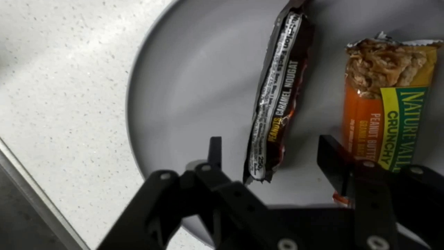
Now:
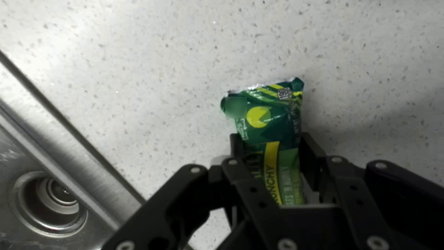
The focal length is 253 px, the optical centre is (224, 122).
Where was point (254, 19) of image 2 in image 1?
[181, 239]
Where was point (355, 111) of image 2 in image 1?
out of view
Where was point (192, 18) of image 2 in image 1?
hidden
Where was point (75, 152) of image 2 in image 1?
out of view
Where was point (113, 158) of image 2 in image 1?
out of view
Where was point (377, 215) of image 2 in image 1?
on the gripper
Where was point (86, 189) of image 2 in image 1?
out of view
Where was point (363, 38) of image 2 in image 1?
out of view
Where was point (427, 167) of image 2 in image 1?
out of view
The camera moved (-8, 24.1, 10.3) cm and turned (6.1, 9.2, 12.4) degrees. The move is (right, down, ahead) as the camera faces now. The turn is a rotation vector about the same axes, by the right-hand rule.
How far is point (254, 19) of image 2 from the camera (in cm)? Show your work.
Match in image 1: (181, 239)
Lens distortion: small
With the camera's turn undone = (181, 239) rotated by (-6.1, -9.2, -12.4) degrees = (166, 290)
Parallax in y = 290 - 19 = 271 px
Pixels from centre = 290 - 122 = 168 px
Depth = (focal length × move down - pixels from centre × move ahead) / parallax = (253 × 24.1 - 168 × 10.3) / 271 = (6097.3 - 1730.4) / 271 = 4366.9 / 271 = 16.1 cm
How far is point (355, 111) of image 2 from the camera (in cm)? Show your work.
Match in image 1: out of view, so can't triangulate
Depth ≈ 17.9 cm
